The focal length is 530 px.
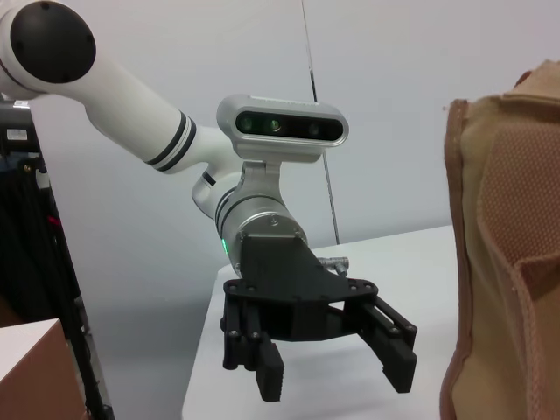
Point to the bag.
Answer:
(512, 262)

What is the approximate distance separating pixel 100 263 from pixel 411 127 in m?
0.551

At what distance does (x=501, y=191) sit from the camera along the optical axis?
0.182 meters

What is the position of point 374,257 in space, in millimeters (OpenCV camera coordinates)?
(127, 67, 762)

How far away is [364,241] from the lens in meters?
0.841

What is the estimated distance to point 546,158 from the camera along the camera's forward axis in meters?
0.177

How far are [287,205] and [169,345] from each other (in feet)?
1.061

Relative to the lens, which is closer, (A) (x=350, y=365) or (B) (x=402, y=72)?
(A) (x=350, y=365)

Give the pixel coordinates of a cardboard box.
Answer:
[31,372]

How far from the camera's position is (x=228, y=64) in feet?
2.597

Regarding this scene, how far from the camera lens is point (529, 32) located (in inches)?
31.20

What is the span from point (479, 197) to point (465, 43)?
2.238 feet

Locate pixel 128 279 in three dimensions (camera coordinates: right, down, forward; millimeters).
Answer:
(-264, 114, 890)

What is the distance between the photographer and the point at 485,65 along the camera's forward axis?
803 mm

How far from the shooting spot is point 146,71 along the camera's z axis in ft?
2.599

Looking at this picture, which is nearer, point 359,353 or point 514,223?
point 514,223

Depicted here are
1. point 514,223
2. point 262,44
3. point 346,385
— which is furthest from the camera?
point 262,44

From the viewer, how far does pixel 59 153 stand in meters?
0.828

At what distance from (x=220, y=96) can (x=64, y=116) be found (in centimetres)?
23.9
